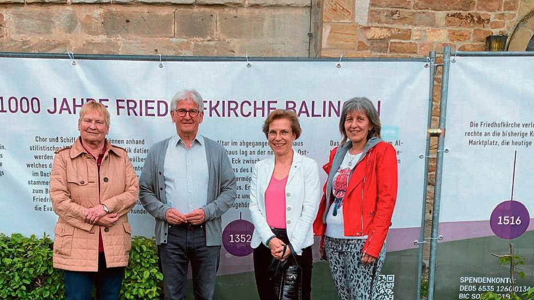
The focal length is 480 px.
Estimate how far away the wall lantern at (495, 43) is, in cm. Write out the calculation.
Edges: (485, 43), (506, 43)
Physical size ≈ 27.1 cm
Size in the image = 506 - 485 = 21 px
Distance = focal length · physical size / size in the image = 480 · 27.1 / 21 = 619.4 cm
